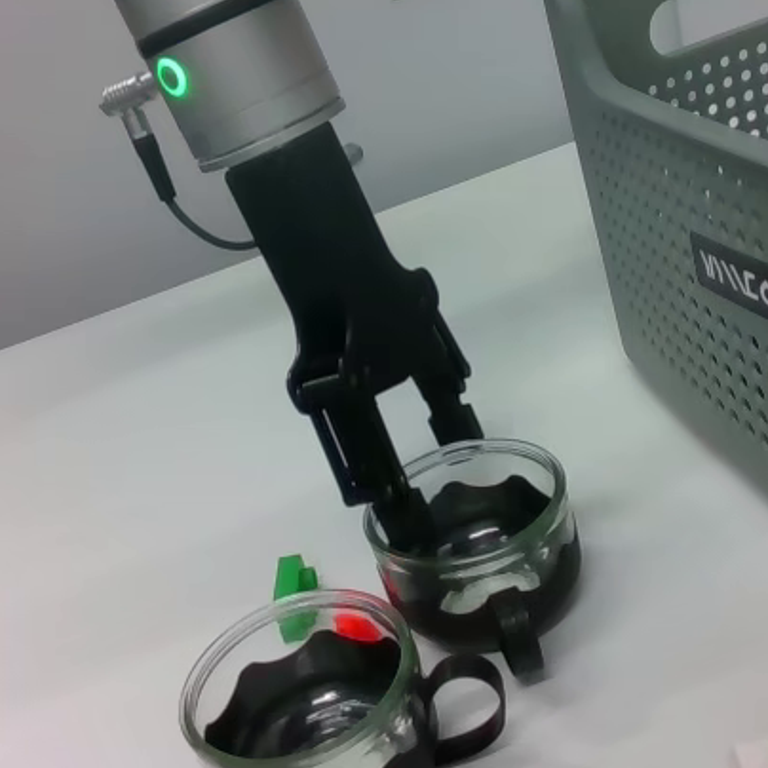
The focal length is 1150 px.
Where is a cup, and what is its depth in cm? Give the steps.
Position in the image: (489, 588)
Endpoints: (435, 639), (515, 442)
Apparent span = sqrt((515 - 435)^2 + (639 - 442)^2) = 213 px
True span: about 8.3 cm
Distance = focal length * true span / apparent span = 1150 * 8.3 / 213 = 44.8 cm
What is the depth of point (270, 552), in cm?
51.9
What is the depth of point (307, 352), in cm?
42.2
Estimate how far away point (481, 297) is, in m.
0.691
